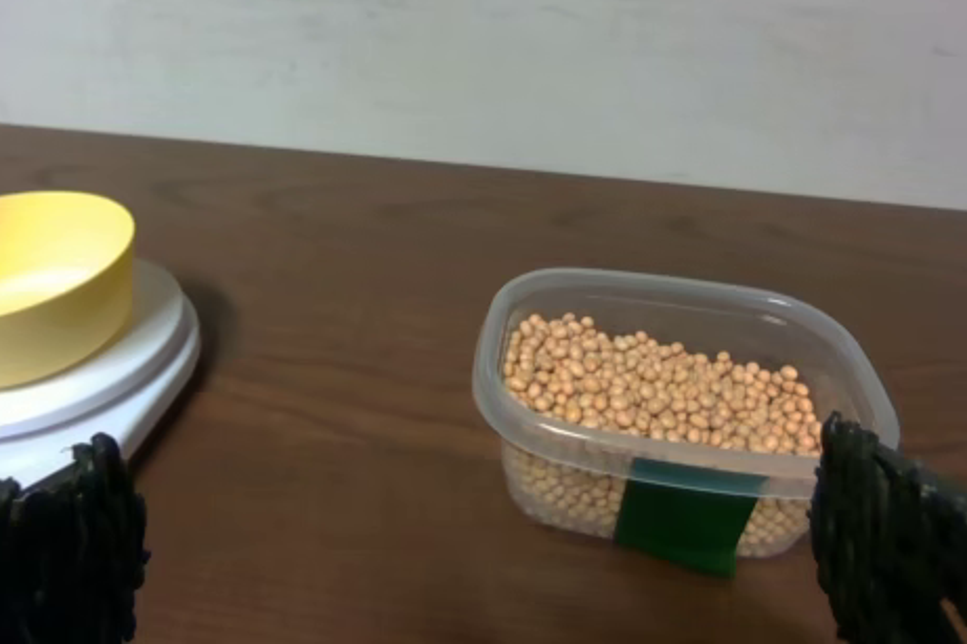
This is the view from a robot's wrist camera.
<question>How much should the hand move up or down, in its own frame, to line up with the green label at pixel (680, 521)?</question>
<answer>down: 12.5 centimeters</answer>
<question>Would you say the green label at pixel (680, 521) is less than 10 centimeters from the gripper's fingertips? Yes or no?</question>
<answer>no</answer>
